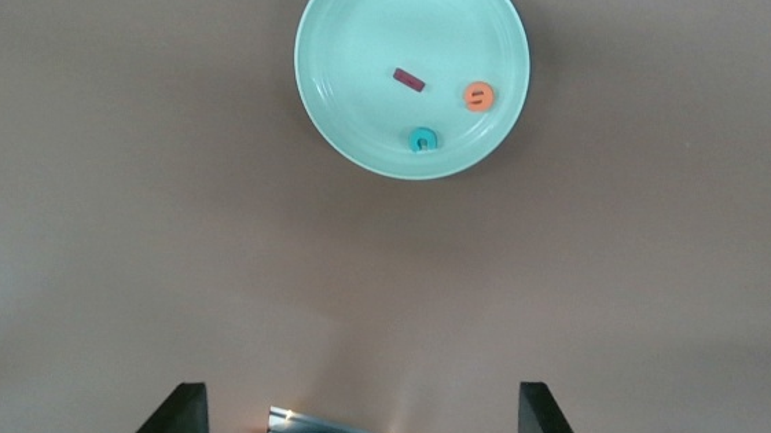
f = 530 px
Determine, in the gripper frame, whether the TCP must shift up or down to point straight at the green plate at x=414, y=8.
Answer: up
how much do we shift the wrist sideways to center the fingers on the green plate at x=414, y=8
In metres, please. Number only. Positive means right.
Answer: 0.023
